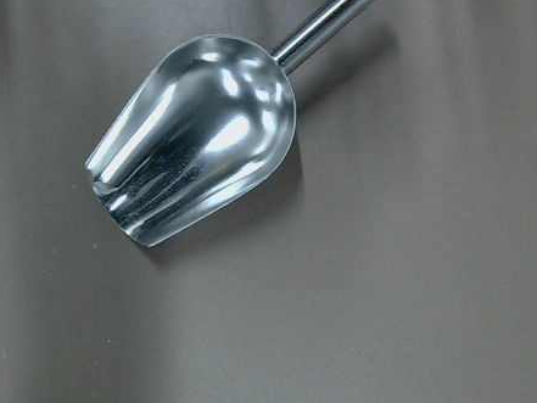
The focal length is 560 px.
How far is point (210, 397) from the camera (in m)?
0.360
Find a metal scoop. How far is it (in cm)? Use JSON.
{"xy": [207, 126], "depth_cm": 34.8}
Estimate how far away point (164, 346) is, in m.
0.364
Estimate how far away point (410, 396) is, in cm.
35.6
